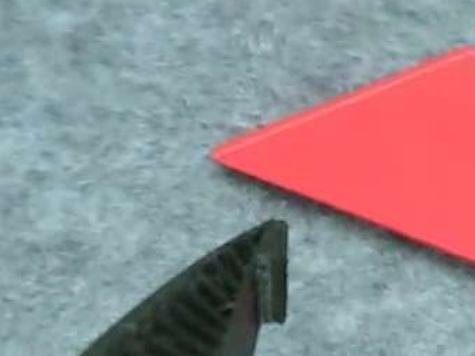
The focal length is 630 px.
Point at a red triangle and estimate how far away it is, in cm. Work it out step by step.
Position in the image: (408, 154)
Edges: (384, 226), (453, 51)
Size in the image = sqrt((453 - 384)**2 + (226 - 51)**2) = 188 px
True size ~ 4.6 cm
Distance from the camera = focal length * true size / size in the image = 630 * 4.6 / 188 = 15.4 cm
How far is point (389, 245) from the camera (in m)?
0.163
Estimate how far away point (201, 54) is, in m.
0.152
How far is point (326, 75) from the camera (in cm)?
15.6
